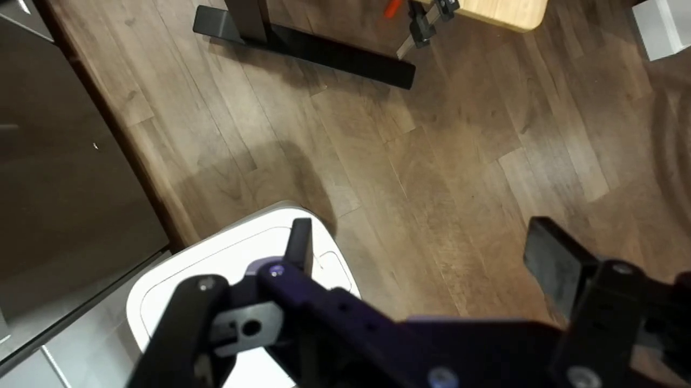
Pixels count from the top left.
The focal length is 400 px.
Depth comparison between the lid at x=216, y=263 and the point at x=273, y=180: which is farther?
point at x=273, y=180
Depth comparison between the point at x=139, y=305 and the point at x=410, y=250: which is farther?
point at x=410, y=250
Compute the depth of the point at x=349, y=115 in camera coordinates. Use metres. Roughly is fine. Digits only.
1.3
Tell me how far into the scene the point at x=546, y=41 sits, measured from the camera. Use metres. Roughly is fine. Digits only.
1.4
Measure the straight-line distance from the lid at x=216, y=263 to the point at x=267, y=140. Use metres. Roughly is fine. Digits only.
0.6
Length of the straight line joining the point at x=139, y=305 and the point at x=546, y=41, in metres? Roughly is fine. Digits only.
1.4
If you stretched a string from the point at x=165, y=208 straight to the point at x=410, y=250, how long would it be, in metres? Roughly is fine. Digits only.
0.8
